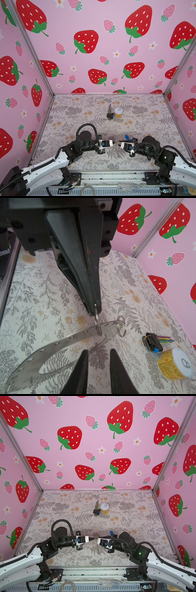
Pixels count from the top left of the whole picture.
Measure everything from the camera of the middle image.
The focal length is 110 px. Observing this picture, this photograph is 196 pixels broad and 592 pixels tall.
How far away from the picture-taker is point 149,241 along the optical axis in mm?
779

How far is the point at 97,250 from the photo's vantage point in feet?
0.29

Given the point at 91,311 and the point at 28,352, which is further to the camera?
the point at 28,352

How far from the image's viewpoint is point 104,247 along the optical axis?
0.14 metres

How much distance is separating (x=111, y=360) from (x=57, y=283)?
12.45 inches

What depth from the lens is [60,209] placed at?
3.29 inches

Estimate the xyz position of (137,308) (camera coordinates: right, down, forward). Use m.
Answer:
(0.173, 0.052, 0.475)

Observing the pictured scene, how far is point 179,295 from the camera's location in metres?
0.60

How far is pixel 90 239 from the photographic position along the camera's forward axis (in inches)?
3.47

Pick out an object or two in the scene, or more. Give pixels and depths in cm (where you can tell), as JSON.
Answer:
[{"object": "hoop", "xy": [63, 342]}, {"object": "white lid", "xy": [182, 361], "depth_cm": 32.4}]

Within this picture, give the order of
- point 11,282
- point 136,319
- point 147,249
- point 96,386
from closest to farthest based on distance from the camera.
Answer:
point 96,386 < point 11,282 < point 136,319 < point 147,249

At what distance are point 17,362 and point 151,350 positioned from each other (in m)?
0.36

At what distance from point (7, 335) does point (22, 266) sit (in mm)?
201

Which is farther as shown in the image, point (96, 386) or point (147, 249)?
point (147, 249)

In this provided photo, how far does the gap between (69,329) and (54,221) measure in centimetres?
25.2

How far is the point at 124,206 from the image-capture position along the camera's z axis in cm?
59.9

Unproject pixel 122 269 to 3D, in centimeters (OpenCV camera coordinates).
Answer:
(13.9, -14.2, 62.1)

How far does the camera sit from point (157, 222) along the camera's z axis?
70.3cm
